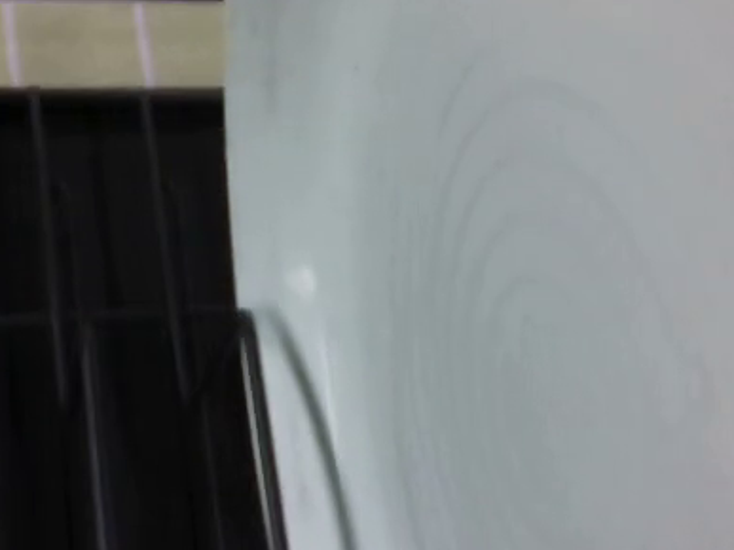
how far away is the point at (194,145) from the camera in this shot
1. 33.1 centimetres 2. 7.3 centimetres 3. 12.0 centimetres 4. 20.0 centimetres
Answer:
1.
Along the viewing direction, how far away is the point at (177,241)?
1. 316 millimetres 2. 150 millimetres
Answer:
1.
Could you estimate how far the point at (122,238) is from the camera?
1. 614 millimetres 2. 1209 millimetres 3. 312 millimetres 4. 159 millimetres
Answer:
3.
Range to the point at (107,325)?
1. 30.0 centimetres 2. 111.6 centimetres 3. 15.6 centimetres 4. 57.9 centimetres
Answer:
1.
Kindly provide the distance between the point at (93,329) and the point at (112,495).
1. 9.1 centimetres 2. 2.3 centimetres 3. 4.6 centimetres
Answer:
3.
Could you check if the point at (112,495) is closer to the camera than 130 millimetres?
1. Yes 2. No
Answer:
2.
